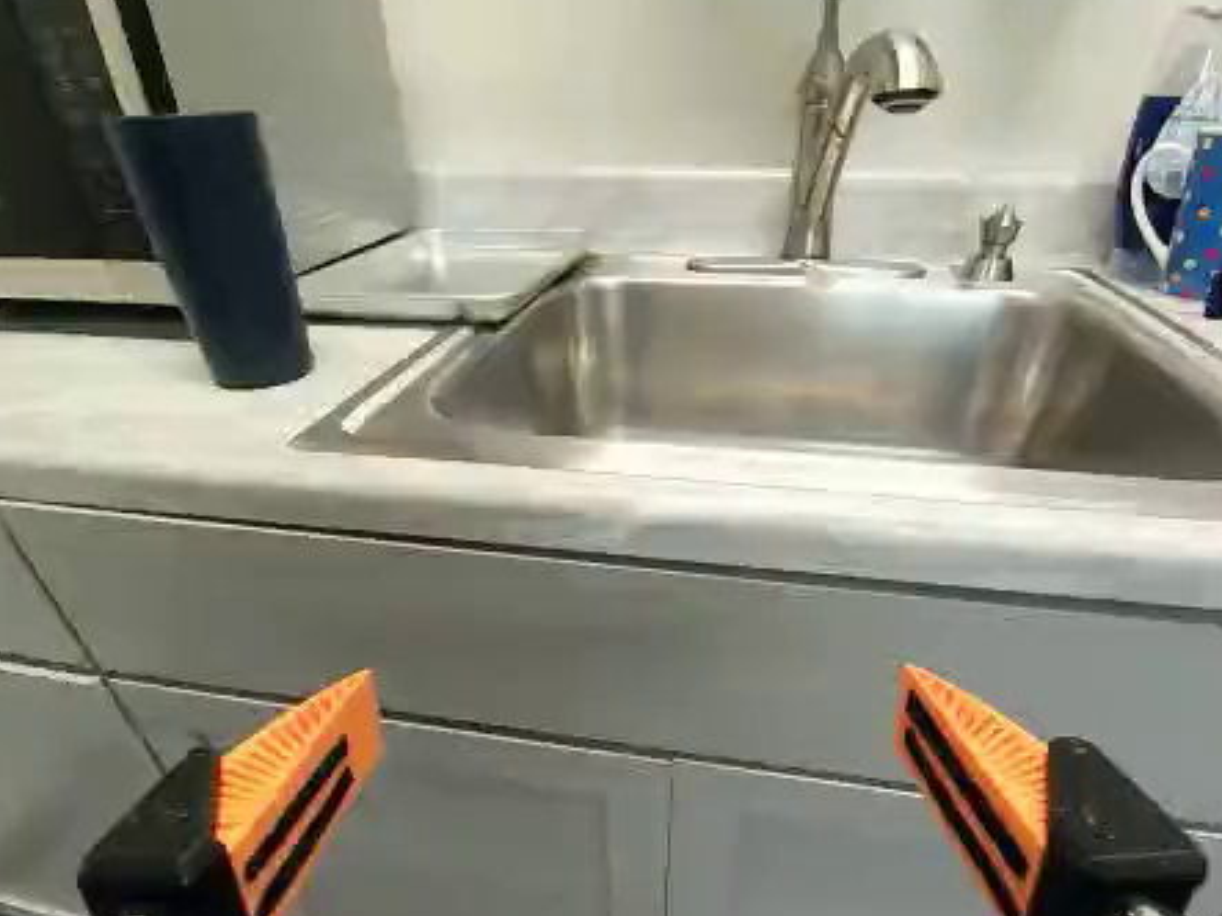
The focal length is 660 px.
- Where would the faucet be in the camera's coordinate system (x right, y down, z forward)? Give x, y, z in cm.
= (19.1, -35.1, 48.4)
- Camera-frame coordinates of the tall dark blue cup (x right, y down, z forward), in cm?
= (-26.4, -23.0, 39.6)
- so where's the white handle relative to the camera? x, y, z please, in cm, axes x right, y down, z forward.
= (52.0, -38.7, 63.0)
